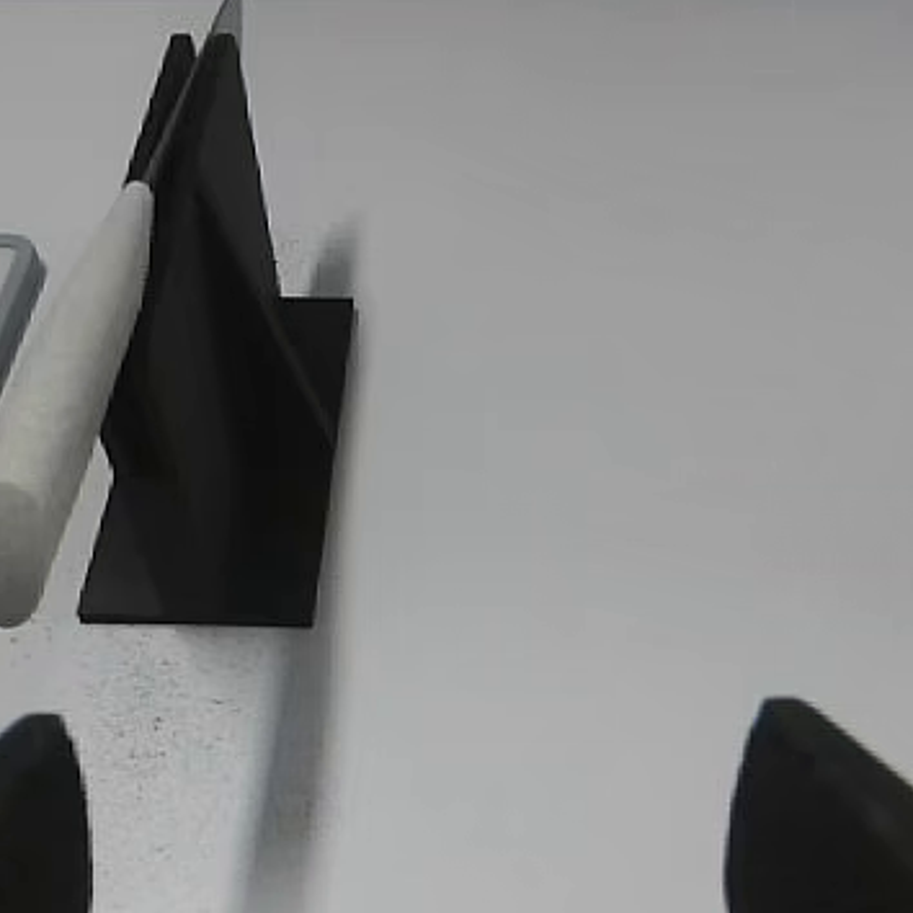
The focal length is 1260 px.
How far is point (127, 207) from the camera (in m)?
0.330
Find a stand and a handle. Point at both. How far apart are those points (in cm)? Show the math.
Stand: pixel (217, 413), depth ≈ 39.6 cm
Handle: pixel (63, 403), depth ≈ 27.6 cm
Difference in the image plane ≈ 1.7 cm
Depth difference = 39.6 - 27.6 = 12.0 cm
Straight-line distance = sqrt(difference in the image plane^2 + depth difference^2) = sqrt(1.7^2 + 12.0^2) = 12.1 cm
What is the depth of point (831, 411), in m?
0.456
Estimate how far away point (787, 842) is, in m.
0.105
